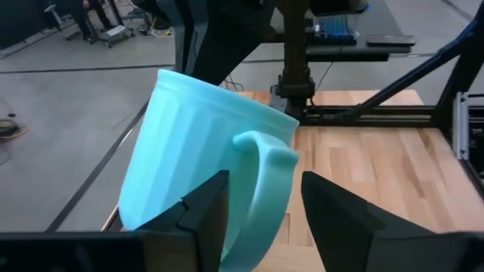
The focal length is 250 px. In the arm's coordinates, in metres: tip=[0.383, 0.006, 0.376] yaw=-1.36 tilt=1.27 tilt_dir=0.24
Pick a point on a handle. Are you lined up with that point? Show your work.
Handle: at (266, 180)
Going straight down, the gripper lands at: (266, 181)
Error right in the picture ≈ -0.001 m
Error up in the picture ≈ -0.013 m
Picture right, in the arm's axes = (cos(yaw), sin(yaw)) = (cos(-1.36), sin(-1.36)) = (0.209, -0.978)
Picture up, in the arm's axes = (-sin(yaw), cos(yaw)) = (0.978, 0.209)
Move = error right * picture right + error up * picture up = -0.001 * (0.209, -0.978) + (-0.013) * (0.978, 0.209) = (-0.013, -0.002) m
New position = tip + move = (0.383, 0.006) + (-0.013, -0.002) = (0.370, 0.004) m
Distance to move = sqrt((-0.013)^2 + (-0.002)^2) = 0.013 m
Lined up (within 0.02 m)? 0.013 < 0.02, so yes
